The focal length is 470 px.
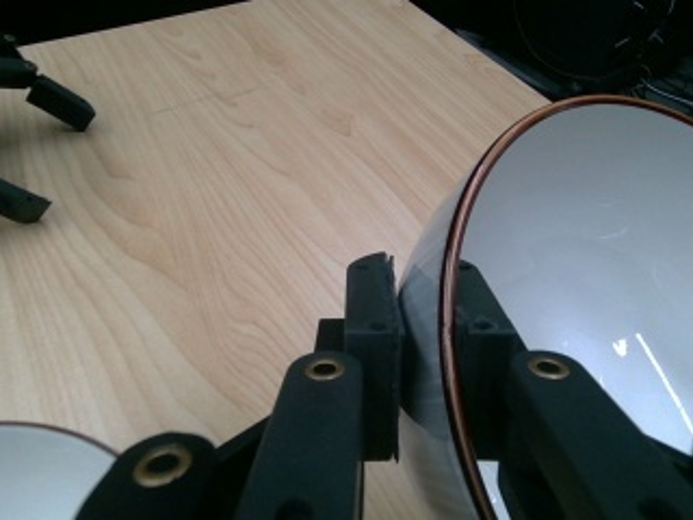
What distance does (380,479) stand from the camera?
21.7 centimetres

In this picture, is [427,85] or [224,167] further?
[427,85]

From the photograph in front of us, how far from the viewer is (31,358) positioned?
0.828 feet

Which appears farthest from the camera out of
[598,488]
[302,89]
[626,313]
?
[302,89]

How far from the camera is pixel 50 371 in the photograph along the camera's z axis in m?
0.248

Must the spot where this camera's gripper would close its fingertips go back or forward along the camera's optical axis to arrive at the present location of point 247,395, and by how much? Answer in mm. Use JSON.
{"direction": "forward", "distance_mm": 130}

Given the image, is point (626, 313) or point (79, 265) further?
point (79, 265)

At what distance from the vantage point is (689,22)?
168.7 centimetres

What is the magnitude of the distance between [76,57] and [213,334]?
12.89 inches

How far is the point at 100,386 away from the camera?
0.244 metres

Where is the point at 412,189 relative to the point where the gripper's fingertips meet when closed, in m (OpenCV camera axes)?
(0.033, -0.057, 0.228)

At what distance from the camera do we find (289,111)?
0.392 metres

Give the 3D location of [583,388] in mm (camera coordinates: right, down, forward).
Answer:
(32, 17, 62)

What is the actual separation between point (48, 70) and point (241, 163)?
0.214m

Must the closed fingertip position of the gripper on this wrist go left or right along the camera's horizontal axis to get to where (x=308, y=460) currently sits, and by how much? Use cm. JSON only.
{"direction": "left", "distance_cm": 1.9}

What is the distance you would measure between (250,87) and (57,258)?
211 millimetres

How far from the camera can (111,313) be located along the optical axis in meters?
0.270

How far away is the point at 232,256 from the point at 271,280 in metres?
0.031

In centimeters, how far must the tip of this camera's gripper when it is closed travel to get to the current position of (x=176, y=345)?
18.6

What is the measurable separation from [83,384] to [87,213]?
0.410ft

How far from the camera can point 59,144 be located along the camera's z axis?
0.360 m

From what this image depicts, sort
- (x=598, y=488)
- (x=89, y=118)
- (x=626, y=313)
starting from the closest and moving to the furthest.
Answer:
1. (x=598, y=488)
2. (x=626, y=313)
3. (x=89, y=118)

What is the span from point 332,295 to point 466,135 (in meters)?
0.192

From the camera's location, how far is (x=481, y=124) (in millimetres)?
392

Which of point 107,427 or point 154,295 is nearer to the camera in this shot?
point 107,427

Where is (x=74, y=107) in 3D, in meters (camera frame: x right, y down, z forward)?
(-0.198, -0.112, 0.353)

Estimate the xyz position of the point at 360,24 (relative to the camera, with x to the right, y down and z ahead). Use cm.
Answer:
(1.5, -24.6, 49.0)
